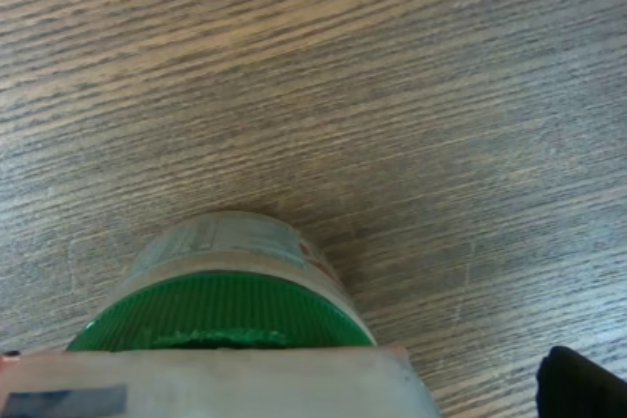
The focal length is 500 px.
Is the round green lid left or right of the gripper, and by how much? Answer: Roughly 0.5 in left for the round green lid.
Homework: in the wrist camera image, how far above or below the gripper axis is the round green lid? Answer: Go 0.9 in up.
